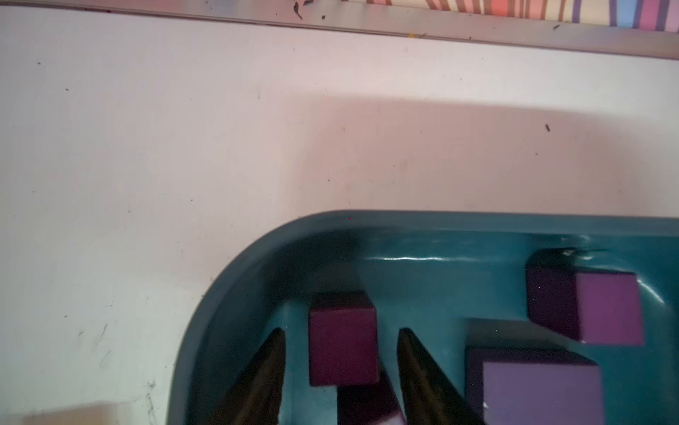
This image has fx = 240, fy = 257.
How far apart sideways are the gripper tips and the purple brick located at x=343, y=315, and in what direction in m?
Should be 0.001 metres to the right.
